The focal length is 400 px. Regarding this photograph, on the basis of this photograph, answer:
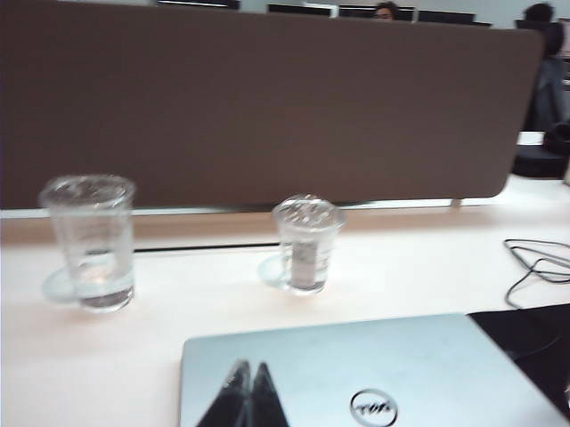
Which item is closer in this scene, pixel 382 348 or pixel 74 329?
pixel 382 348

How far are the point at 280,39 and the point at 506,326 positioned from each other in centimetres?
51.7

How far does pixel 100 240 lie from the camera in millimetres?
439

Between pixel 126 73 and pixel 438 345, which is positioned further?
pixel 126 73

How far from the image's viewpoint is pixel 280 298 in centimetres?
52.7

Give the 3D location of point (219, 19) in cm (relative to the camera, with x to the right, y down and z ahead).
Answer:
(-11.0, -29.4, 61.1)

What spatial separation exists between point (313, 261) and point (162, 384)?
22.0cm

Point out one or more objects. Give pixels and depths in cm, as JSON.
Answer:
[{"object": "closed silver laptop", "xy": [402, 355], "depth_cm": 41.4}]

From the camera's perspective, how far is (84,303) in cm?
47.9

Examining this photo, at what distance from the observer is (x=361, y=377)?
384 mm

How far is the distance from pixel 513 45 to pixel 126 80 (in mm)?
656

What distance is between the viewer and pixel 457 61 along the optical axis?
0.707m

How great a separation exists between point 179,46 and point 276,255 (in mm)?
352

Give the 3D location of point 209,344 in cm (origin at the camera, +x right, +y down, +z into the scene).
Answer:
(-8.5, 13.3, 41.4)

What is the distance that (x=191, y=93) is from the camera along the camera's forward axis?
0.649 m

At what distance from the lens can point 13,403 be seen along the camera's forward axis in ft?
1.180

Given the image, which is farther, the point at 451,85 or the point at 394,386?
the point at 451,85

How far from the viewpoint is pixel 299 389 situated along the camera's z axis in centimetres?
36.7
